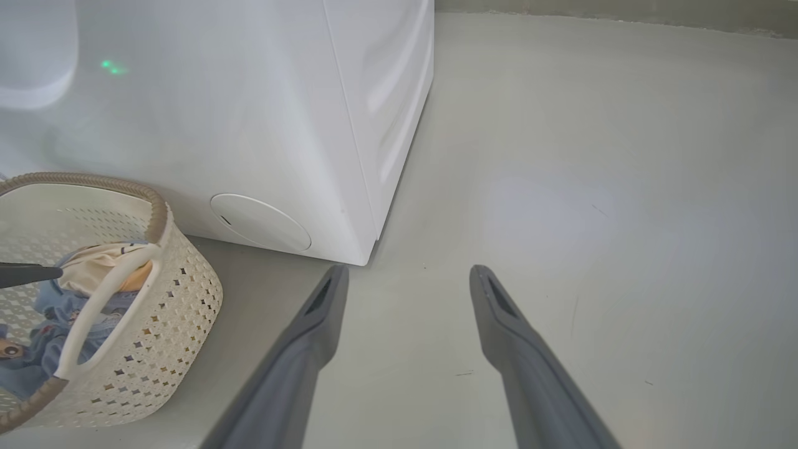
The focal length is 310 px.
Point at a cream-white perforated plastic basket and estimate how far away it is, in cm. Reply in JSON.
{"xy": [67, 211], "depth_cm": 35.2}
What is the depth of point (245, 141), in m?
0.218
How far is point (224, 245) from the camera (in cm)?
40.7
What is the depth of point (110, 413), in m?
0.239
